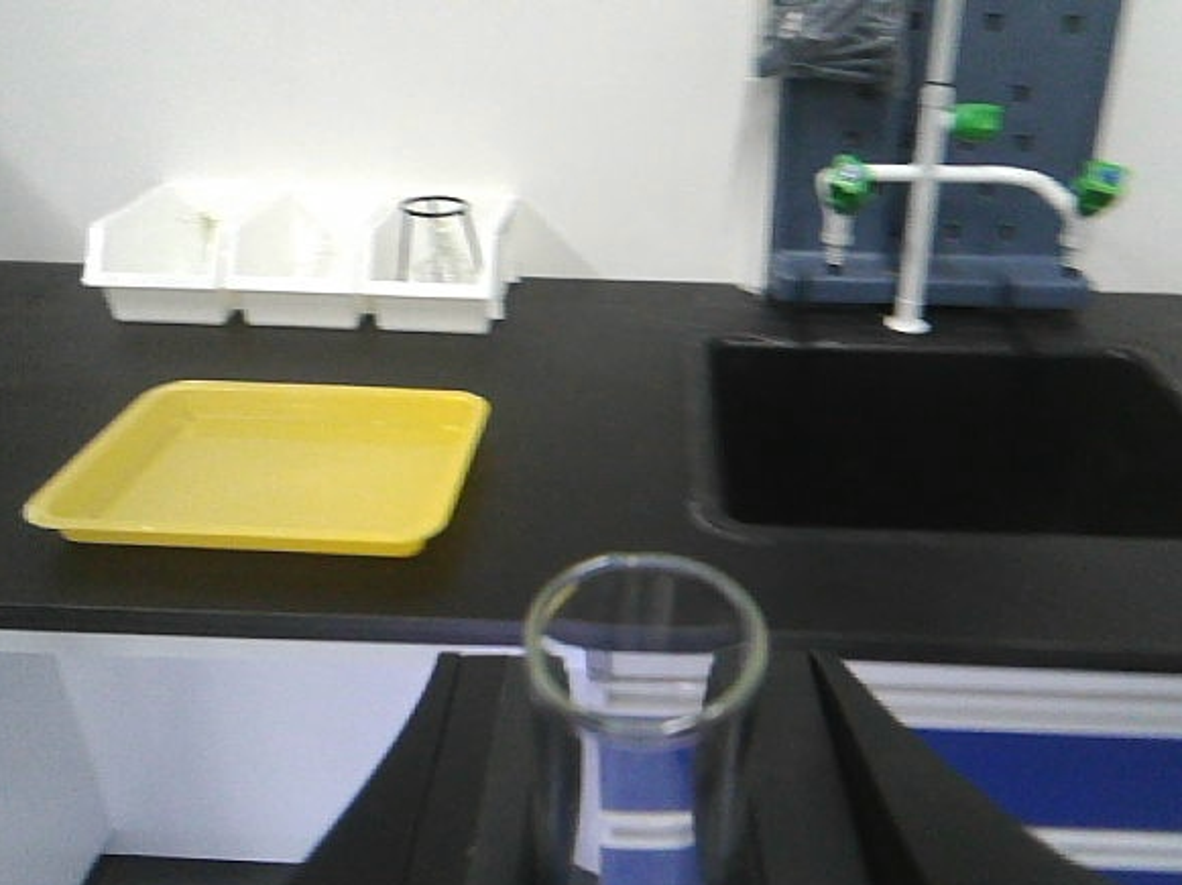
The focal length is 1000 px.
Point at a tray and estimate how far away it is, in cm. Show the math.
Location: (208, 462)
Edges: (74, 457), (464, 475)
Span in the image = √((464 - 74)² + (475 - 457)²) = 390 px
True span ≈ 33.8 cm
Distance from the camera = focal length × true span / span in the image = 1000 × 33.8 / 390 = 86.7 cm
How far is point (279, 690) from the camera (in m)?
1.257
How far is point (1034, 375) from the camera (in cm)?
119.9
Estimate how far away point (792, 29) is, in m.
1.151
